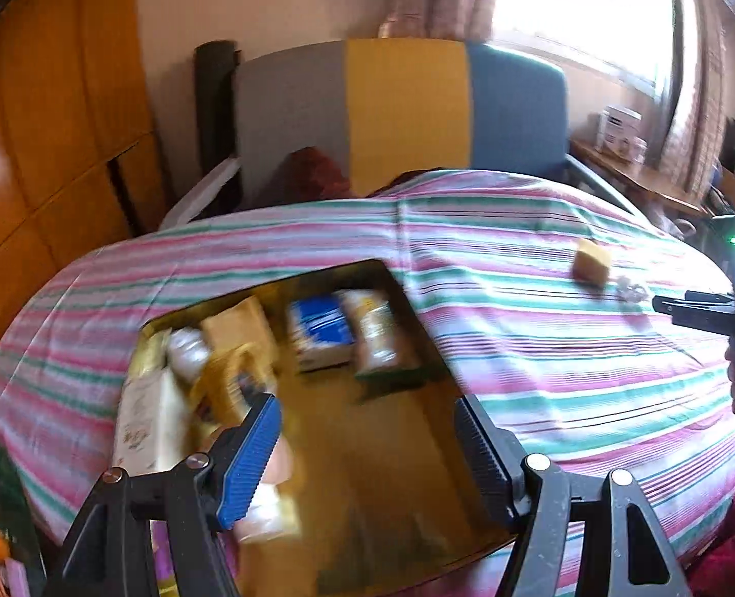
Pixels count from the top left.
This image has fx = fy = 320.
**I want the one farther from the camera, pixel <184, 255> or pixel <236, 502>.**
Pixel <184, 255>.

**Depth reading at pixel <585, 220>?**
46.2 cm.

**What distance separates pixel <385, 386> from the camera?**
26.6 cm.

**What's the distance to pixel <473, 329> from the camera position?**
30.7 cm.

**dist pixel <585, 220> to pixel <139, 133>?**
151.6 cm.

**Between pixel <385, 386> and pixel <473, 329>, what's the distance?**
11.1 cm.

